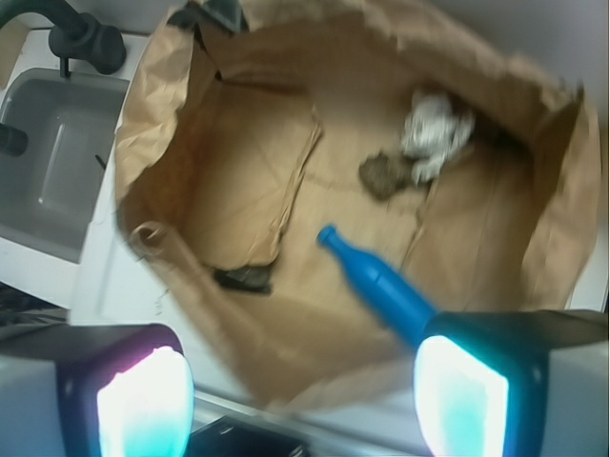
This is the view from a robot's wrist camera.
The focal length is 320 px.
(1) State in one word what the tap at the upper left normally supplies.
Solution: Water
(2) how far away is the point at (592, 226) from the camera in this shot
Measure in mm.
Solution: roughly 141 millimetres
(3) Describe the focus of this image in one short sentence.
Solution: The image is somewhat soft and blurry overall.
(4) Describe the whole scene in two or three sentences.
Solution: The camera looks down into an open brown paper bag or paper-lined container holding a blue bottle-shaped object, a crumpled whitish item, a small brownish lump and a flat brown piece. A grey sink with a dark tap is at the upper left. Two gripper fingers with brightly glowing pads show at the bottom corners.
